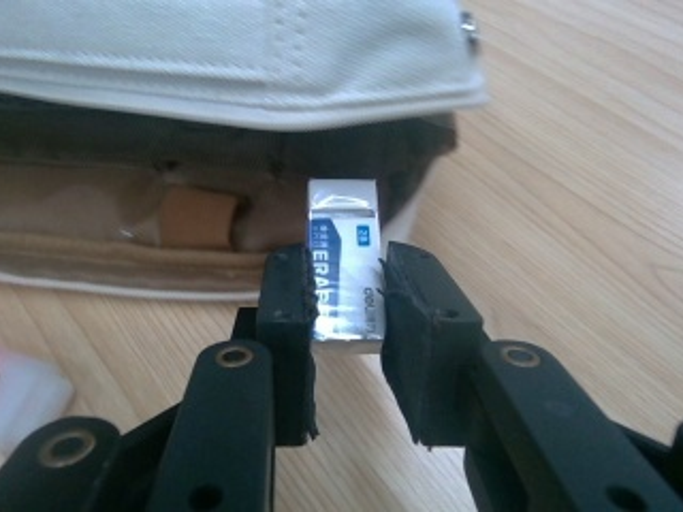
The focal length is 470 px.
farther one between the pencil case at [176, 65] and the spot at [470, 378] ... pencil case at [176, 65]
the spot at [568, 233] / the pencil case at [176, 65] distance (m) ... 0.138
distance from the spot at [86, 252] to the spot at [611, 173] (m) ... 0.193
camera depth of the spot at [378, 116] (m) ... 0.103
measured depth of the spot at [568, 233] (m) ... 0.168
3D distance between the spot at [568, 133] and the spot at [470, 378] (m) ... 0.151
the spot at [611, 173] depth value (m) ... 0.180
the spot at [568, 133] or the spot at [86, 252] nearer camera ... spot at [86, 252]
